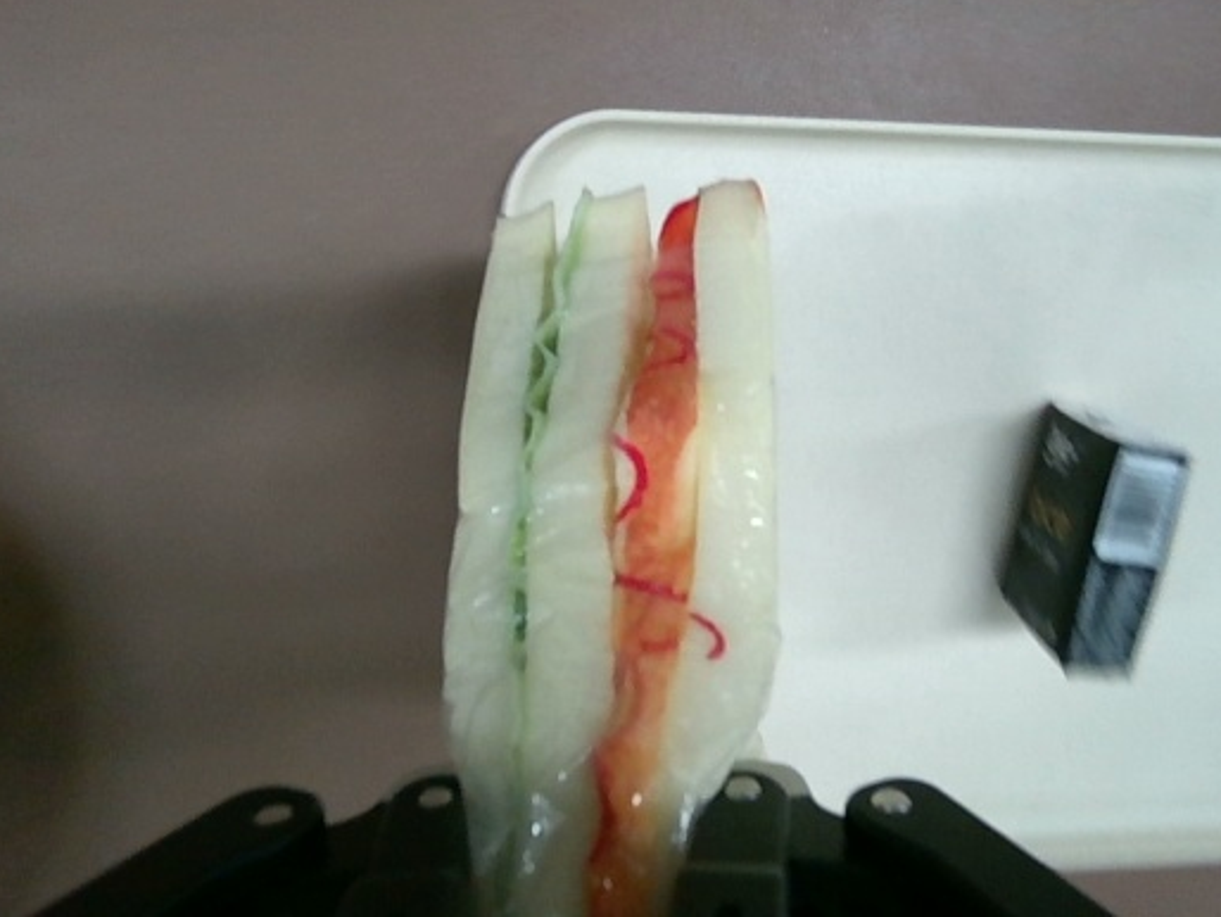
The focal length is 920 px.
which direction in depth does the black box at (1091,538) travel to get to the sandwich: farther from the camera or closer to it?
closer
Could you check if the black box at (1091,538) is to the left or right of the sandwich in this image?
right
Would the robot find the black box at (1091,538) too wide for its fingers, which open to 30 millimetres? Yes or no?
yes
